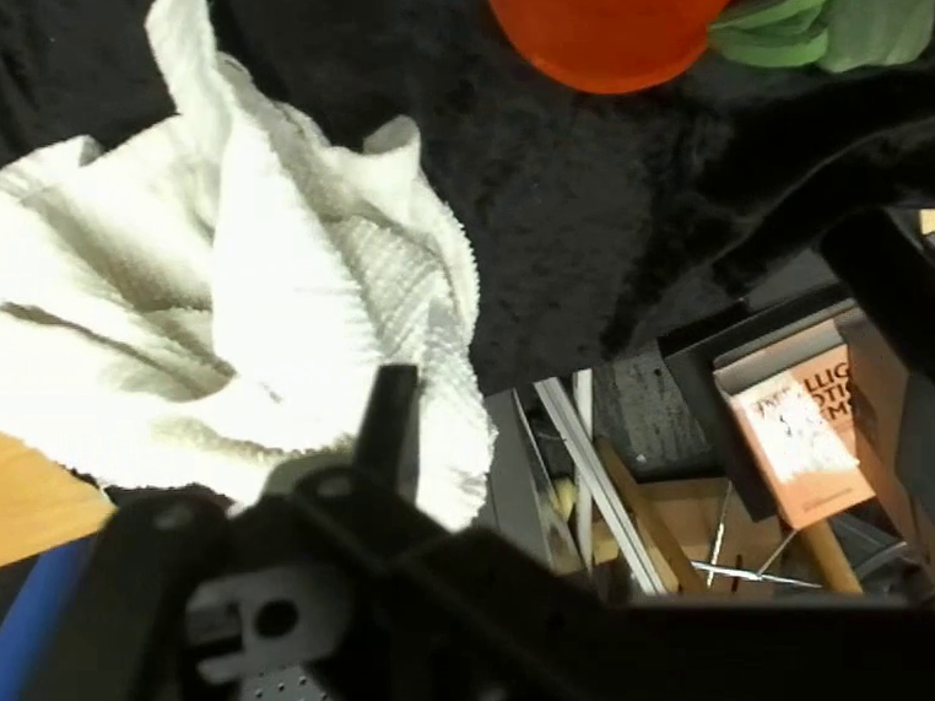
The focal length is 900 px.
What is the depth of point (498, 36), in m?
0.301
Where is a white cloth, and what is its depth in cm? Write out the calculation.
Position in the image: (165, 308)
Edges: (32, 155), (485, 485)
Apparent span = √((485 - 32)² + (485 - 155)²) = 560 px
Actual span ≈ 18.6 cm
Distance from the camera = focal length × actual span / apparent span = 900 × 18.6 / 560 = 29.9 cm
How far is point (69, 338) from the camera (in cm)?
28.6
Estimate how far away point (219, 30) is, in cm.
28.8
